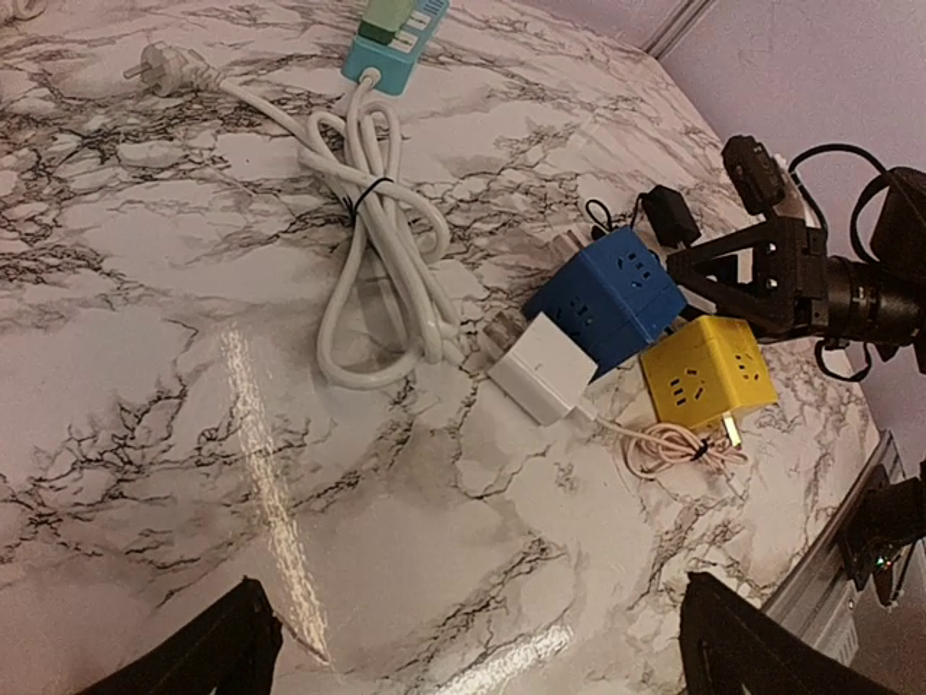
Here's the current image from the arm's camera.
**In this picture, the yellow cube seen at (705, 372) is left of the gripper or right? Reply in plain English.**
For the yellow cube seen at (705, 372), it's right.

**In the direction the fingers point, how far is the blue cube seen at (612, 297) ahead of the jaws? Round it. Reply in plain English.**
16 cm or so.

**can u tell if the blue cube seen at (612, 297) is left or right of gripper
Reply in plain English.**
My answer: right.

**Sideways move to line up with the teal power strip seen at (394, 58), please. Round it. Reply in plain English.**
From here, 6 cm to the left.

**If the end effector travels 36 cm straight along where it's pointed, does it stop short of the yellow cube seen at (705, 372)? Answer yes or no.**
No.

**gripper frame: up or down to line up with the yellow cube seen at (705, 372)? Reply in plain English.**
Shift down.

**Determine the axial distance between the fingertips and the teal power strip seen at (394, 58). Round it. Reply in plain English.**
Roughly 29 cm ahead of the tips.

